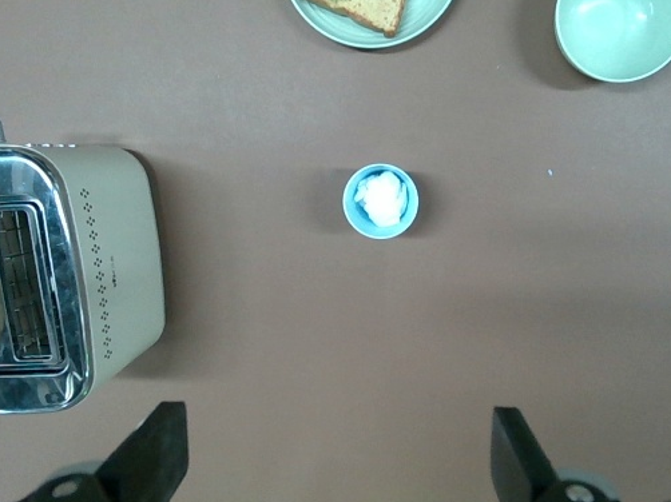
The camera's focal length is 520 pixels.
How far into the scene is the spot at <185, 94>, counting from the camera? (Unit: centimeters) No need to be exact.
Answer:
about 61 centimeters
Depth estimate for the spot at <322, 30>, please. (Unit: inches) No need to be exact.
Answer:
about 22 inches
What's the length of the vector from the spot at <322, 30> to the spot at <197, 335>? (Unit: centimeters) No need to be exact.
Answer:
about 40 centimeters
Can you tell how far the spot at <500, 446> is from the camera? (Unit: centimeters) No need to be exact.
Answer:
about 14 centimeters
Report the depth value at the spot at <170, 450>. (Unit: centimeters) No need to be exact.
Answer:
about 14 centimeters
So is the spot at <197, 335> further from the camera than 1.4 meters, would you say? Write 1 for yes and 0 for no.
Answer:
0
